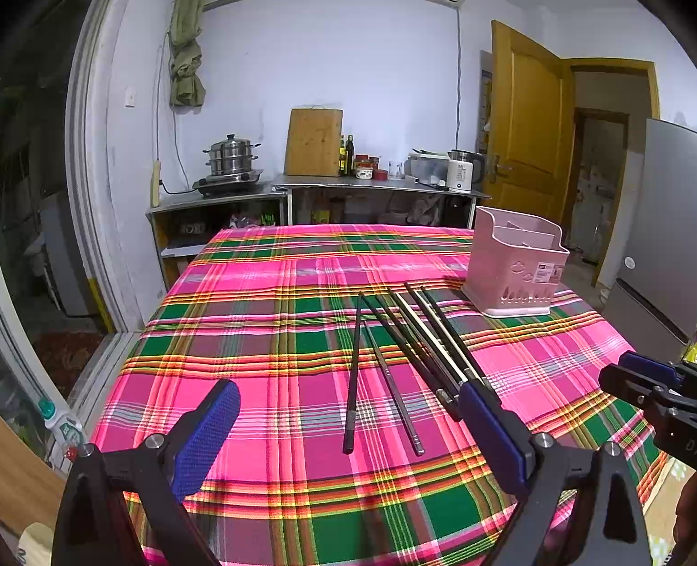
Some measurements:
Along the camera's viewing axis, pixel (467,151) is 171.9cm out.
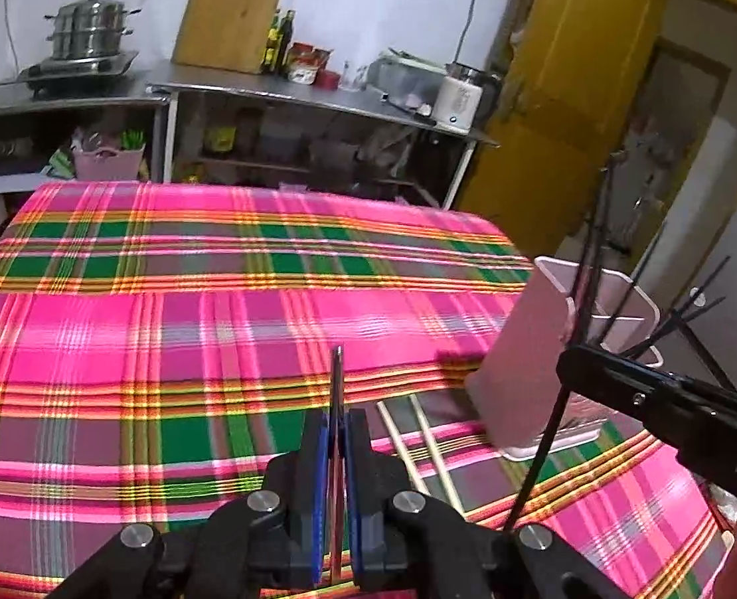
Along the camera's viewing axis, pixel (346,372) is 33.6cm out.
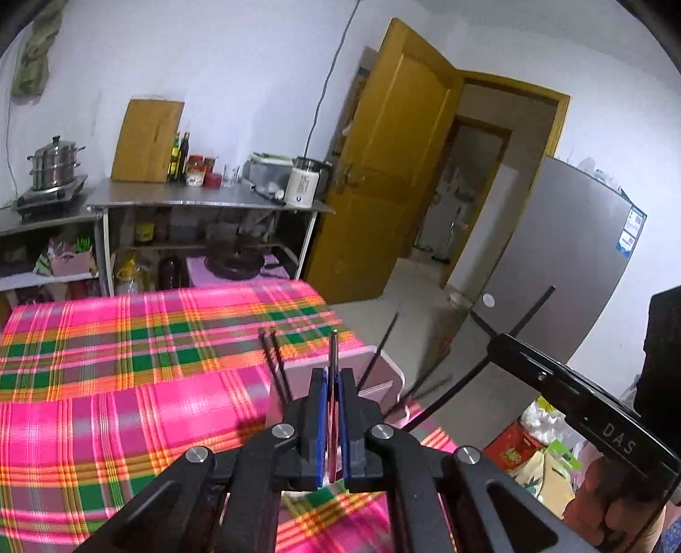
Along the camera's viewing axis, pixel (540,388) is 10.9cm out.
